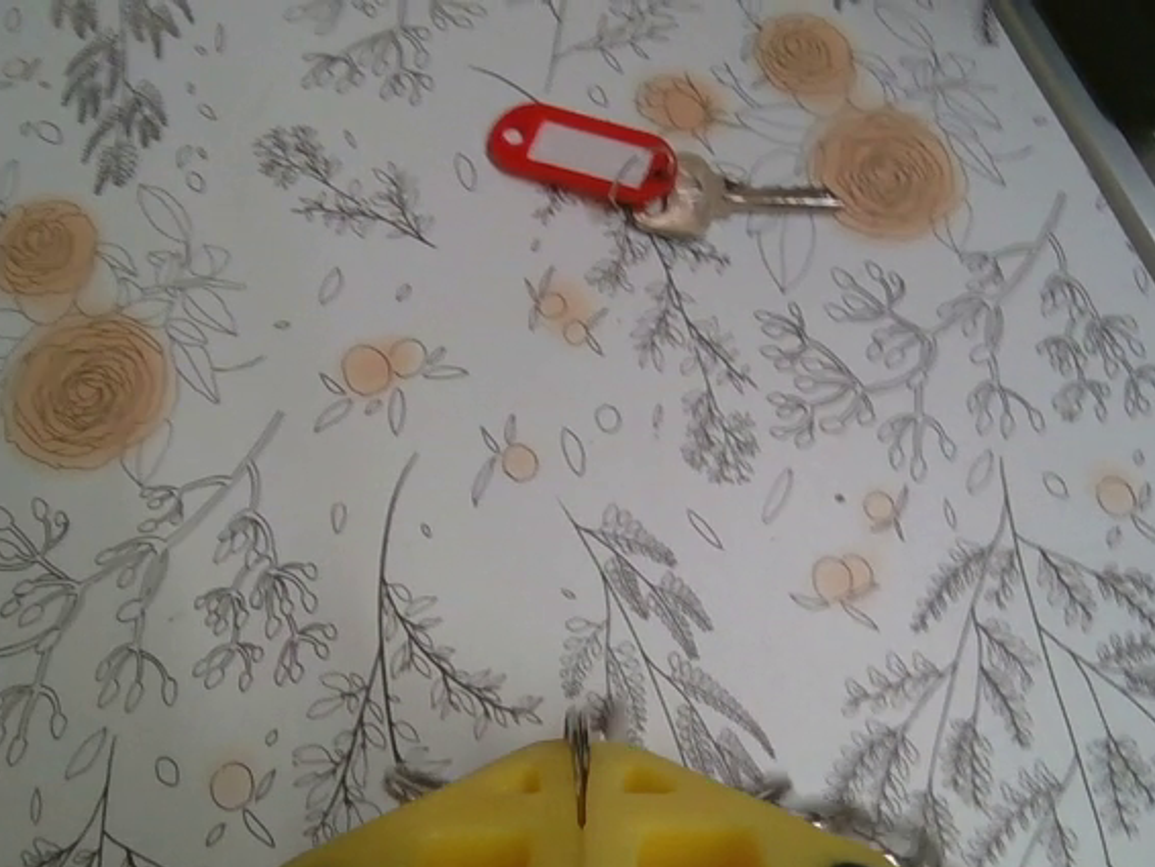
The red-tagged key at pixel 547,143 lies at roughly 20.2 centimetres from the camera.
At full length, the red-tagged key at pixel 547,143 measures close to 4.8 centimetres.
